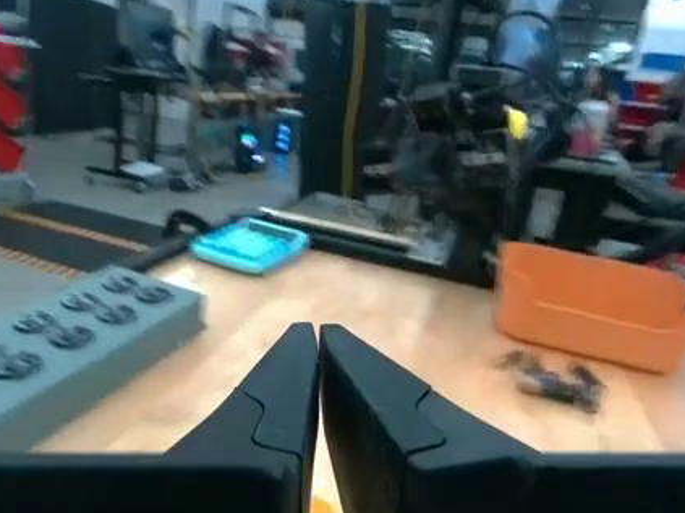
is the spot at (569, 228) more distant from the lens than the spot at (216, 88)
Yes or no?
No.

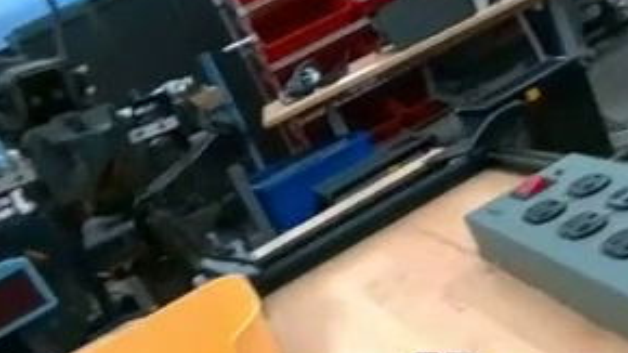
is the spot at (566, 16) more distant from the lens than the spot at (7, 239)
Yes or no?
Yes.

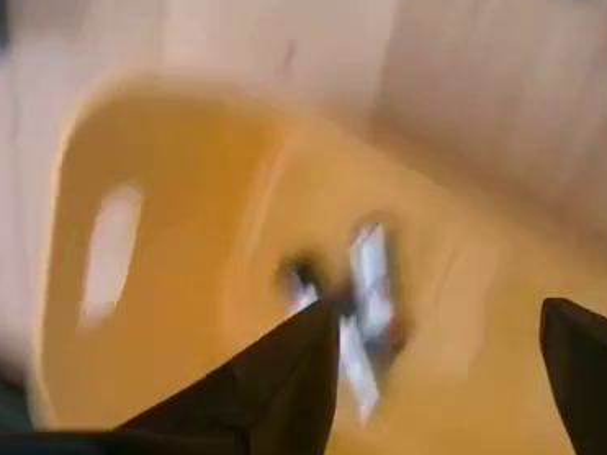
is the spot at (223, 35) more distant from the lens than the spot at (190, 408)
Yes or no?
Yes.

